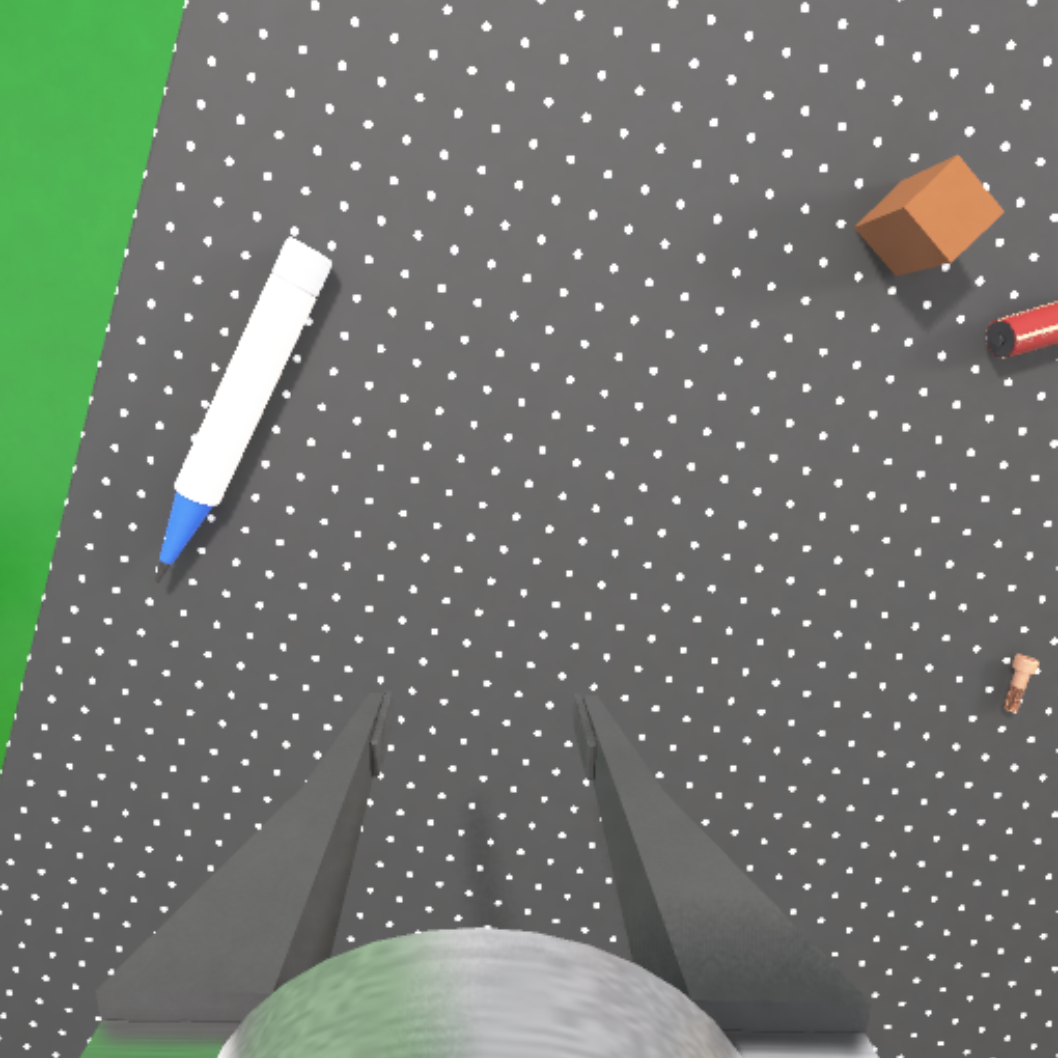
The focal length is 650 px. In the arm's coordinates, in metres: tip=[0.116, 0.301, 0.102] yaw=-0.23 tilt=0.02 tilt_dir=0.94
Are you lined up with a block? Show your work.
Block: pixel (930, 218)
Spot straight below the gripper: (481, 581)
Offset right in the image ~ 0.141 m
Offset up in the image ~ 0.130 m
Image right, in the arm's axes = (cos(yaw), sin(yaw)) = (cos(-0.23), sin(-0.23)) = (0.974, -0.228)
Image up, in the arm's axes = (-sin(yaw), cos(yaw)) = (0.228, 0.974)
Move = offset right * image right + offset up * image up = 0.141 * (0.974, -0.228) + 0.130 * (0.228, 0.974) = (0.167, 0.094) m
Target = tip + move = (0.116, 0.301) + (0.167, 0.094) = (0.283, 0.395) m
Distance to move = sqrt(0.167**2 + 0.094**2) = 0.192 m
Lined up (within 0.02 m)? 0.192 >= 0.02, so no
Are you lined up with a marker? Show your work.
Marker: pixel (243, 393)
Spot straight below the gripper: (481, 581)
Offset right in the image ~ -0.085 m
Offset up in the image ~ 0.075 m
Image right, in the arm's axes = (cos(yaw), sin(yaw)) = (cos(-0.23), sin(-0.23)) = (0.974, -0.228)
Image up, in the arm's axes = (-sin(yaw), cos(yaw)) = (0.228, 0.974)
Move = offset right * image right + offset up * image up = -0.085 * (0.974, -0.228) + 0.075 * (0.228, 0.974) = (-0.066, 0.092) m
Target = tip + move = (0.116, 0.301) + (-0.066, 0.092) = (0.050, 0.393) m
Distance to move = sqrt((-0.066)**2 + 0.092**2) = 0.113 m
Lined up (within 0.02 m)? 0.113 >= 0.02, so no
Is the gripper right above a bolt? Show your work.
Bolt: pixel (1019, 681)
Spot straight below the gripper: (481, 581)
Offset right in the image ~ 0.219 m
Offset up in the image ~ -0.039 m
Image right, in the arm's axes = (cos(yaw), sin(yaw)) = (cos(-0.23), sin(-0.23)) = (0.974, -0.228)
Image up, in the arm's axes = (-sin(yaw), cos(yaw)) = (0.228, 0.974)
Move = offset right * image right + offset up * image up = 0.219 * (0.974, -0.228) + (-0.039) * (0.228, 0.974) = (0.204, -0.088) m
Target = tip + move = (0.116, 0.301) + (0.204, -0.088) = (0.320, 0.213) m
Distance to move = sqrt(0.204**2 + (-0.088)**2) = 0.222 m
Lined up (within 0.02 m)? 0.222 >= 0.02, so no
